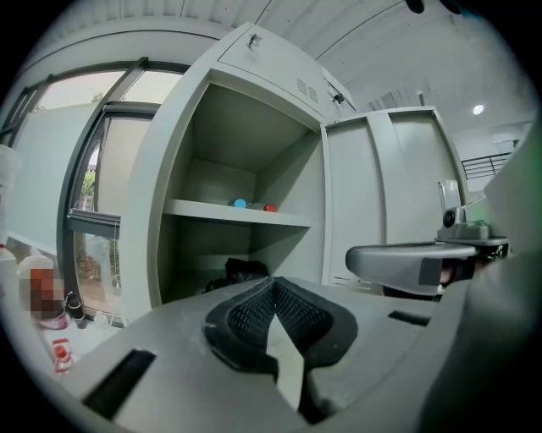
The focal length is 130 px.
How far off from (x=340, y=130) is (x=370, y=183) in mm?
139

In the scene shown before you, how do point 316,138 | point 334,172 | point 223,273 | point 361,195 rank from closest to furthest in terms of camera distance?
point 361,195 → point 334,172 → point 316,138 → point 223,273

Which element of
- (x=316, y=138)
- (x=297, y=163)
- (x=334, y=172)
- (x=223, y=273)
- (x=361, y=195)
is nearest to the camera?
(x=361, y=195)

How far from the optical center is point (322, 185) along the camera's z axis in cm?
25.7

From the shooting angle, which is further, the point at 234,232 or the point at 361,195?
the point at 234,232

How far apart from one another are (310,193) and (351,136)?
151 millimetres

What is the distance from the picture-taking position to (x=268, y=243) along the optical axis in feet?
1.39

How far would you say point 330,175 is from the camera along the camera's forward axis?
219mm

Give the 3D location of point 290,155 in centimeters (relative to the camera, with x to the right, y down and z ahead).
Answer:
(5.6, -18.7, 36.8)

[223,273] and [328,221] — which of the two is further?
[223,273]

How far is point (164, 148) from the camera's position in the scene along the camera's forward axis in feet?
0.32

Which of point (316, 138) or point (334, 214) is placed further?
point (316, 138)

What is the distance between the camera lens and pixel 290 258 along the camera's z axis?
1.023ft

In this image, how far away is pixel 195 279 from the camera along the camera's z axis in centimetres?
36.9

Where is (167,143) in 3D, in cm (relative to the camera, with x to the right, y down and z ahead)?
(-10.7, -7.4, 9.8)

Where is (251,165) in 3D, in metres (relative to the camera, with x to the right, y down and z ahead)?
(-0.087, -0.213, 0.510)

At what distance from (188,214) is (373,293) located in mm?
305

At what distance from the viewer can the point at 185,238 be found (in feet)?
1.42

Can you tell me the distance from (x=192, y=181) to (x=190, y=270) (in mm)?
349

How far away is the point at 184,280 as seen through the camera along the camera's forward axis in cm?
34.5

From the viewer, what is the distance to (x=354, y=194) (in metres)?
0.20

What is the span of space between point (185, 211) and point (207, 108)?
0.788ft

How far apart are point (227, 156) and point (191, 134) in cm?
16.2
